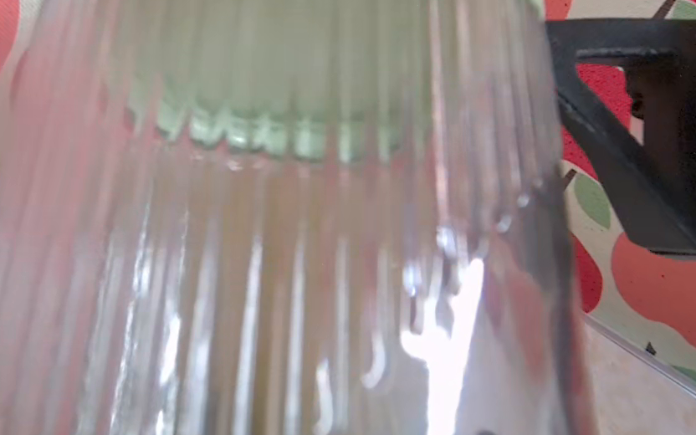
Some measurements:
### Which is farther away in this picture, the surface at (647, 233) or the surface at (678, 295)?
The surface at (678, 295).

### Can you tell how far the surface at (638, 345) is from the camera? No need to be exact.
Around 787 mm.

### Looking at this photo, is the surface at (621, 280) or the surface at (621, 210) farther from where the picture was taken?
The surface at (621, 280).

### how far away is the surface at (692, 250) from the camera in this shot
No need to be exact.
Around 167 mm.

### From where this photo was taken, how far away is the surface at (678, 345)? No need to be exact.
Around 761 mm.

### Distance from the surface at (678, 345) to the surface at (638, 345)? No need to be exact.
Around 40 mm.

